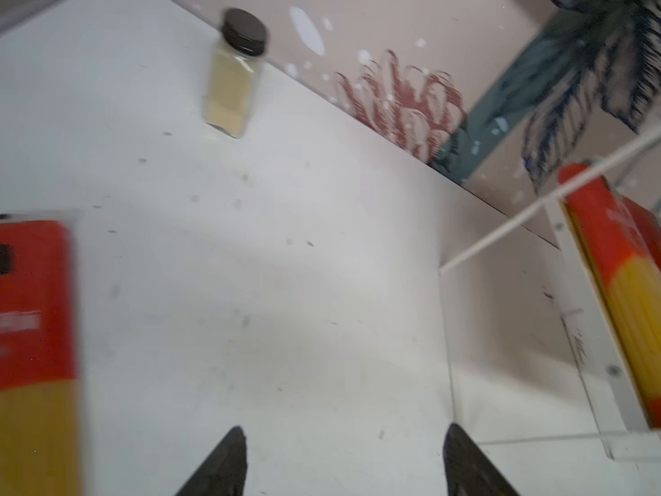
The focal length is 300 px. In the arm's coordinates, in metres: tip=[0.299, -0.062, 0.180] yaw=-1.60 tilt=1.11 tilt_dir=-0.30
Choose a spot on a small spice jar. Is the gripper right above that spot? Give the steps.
Small spice jar: pixel (242, 46)
Spot straight below the gripper: (228, 461)
Error right in the image ~ -0.066 m, ignoring height (the point only appears right of the landing spot because of the viewpoint)
Error up in the image ~ 0.299 m
Image right, in the arm's axes = (cos(yaw), sin(yaw)) = (cos(-1.60), sin(-1.60)) = (-0.029, -1.000)
Image up, in the arm's axes = (-sin(yaw), cos(yaw)) = (1.000, -0.029)
Move = error right * image right + error up * image up = -0.066 * (-0.029, -1.000) + 0.299 * (1.000, -0.029) = (0.301, 0.057) m
New position = tip + move = (0.299, -0.062) + (0.301, 0.057) = (0.600, -0.005) m
Length of the move = sqrt(0.301**2 + 0.057**2) = 0.306 m
Lined up (within 0.02 m)? 0.306 >= 0.02, so no
